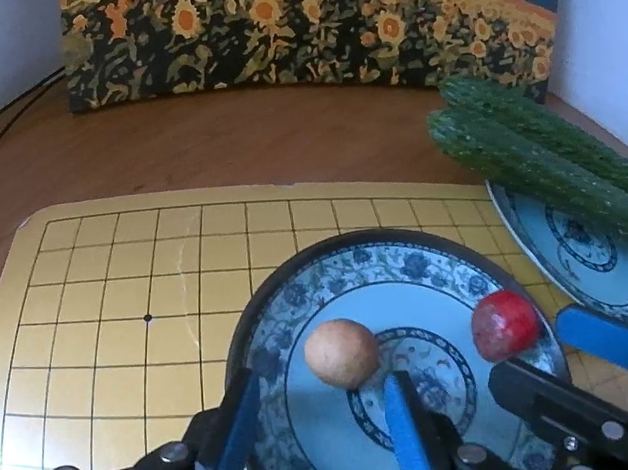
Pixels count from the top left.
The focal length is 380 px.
Prompt: Determine whether the brown round fruit is narrower than 58 millimetres.
Response: yep

Prompt: In three-dimensional space, how far apart are the yellow grid mat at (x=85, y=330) and the brown round fruit at (x=342, y=352)? Roughly is fine.
Response: The distance is about 112 millimetres.

Prompt: How far into the scene is the desk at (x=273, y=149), counting from the camera? Roughly is fine.
Response: 237 millimetres or so.

